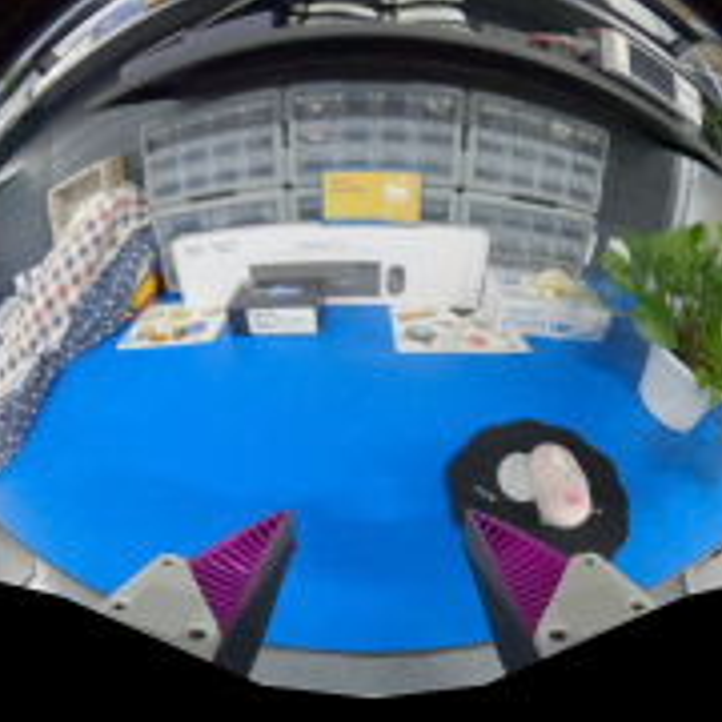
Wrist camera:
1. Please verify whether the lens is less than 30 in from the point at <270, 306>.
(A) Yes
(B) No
A
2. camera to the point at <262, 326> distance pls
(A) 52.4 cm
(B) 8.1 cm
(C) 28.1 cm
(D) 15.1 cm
A
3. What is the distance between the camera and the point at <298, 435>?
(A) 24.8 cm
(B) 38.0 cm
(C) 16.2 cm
B
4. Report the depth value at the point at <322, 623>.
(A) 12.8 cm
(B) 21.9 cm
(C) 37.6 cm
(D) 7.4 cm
B
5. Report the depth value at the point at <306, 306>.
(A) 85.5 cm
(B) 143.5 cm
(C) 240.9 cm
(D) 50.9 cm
D
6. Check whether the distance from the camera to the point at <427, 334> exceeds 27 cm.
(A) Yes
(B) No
A
